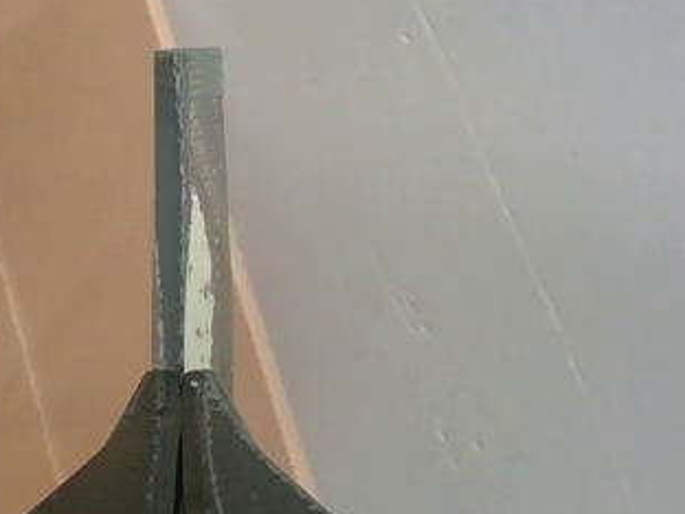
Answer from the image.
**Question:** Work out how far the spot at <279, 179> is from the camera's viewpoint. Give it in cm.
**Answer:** 39.0 centimetres.

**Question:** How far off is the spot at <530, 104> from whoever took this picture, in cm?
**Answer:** 35.7 centimetres.

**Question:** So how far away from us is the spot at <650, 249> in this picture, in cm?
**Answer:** 36.1 centimetres.

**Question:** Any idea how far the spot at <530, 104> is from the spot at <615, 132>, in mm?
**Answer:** 31 millimetres.

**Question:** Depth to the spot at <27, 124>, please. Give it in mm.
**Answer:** 381 millimetres.

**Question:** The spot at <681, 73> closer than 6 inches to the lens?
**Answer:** No.

